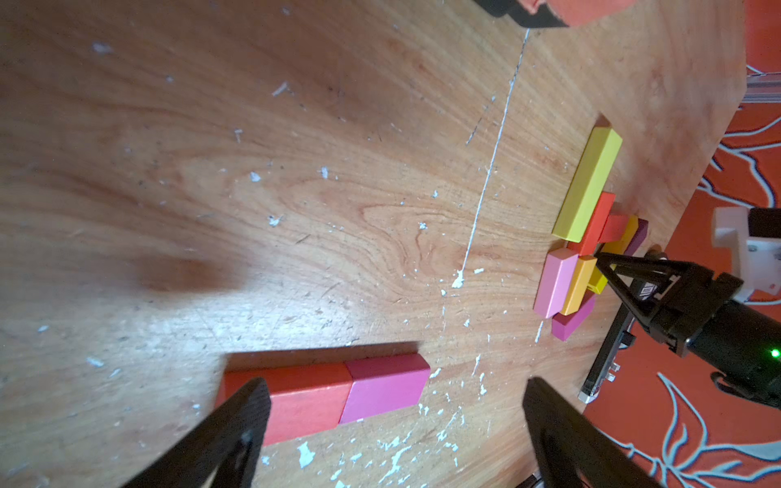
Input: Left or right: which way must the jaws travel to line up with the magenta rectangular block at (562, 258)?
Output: right
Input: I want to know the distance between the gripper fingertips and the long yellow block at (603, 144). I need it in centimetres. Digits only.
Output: 24
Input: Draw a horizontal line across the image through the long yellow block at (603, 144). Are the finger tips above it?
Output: no
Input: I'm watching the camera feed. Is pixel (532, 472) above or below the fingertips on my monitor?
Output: below
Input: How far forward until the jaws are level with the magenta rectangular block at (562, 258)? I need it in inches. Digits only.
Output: 6
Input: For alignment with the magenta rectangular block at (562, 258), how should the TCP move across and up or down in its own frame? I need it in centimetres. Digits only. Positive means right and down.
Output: (15, 4)
